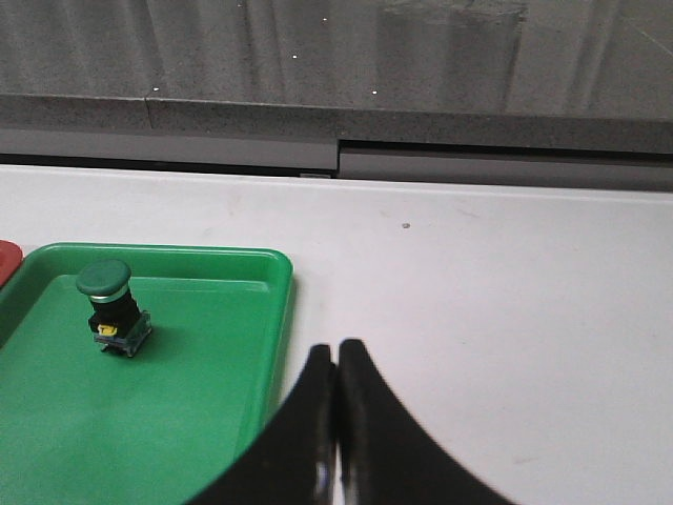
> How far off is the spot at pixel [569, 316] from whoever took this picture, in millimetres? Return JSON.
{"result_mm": 467}
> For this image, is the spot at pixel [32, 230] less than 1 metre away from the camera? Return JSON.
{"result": true}
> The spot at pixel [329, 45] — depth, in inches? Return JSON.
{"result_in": 30.2}
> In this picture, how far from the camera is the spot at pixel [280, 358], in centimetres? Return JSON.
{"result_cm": 42.5}
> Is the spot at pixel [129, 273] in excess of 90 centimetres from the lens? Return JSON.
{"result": false}
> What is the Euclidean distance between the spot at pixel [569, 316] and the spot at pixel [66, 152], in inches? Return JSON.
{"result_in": 24.3}
